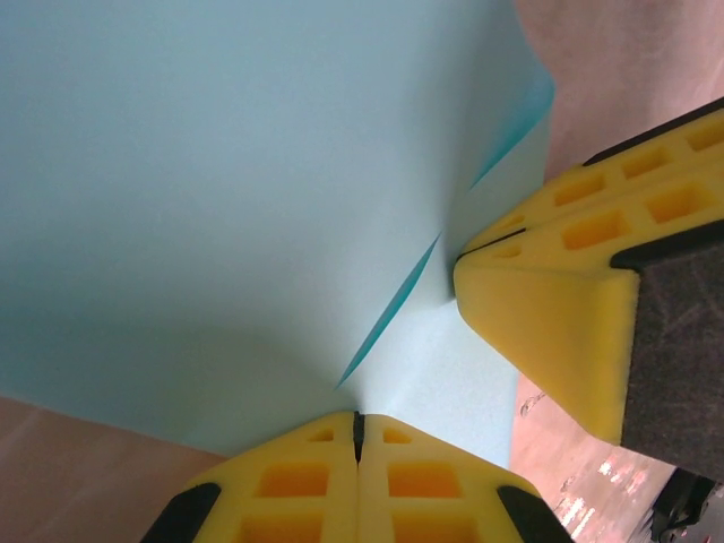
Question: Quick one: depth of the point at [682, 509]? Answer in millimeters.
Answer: 319

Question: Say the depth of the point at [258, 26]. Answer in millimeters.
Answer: 60

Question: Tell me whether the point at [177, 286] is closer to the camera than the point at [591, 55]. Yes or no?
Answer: yes

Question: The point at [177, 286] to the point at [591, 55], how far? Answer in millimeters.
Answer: 109

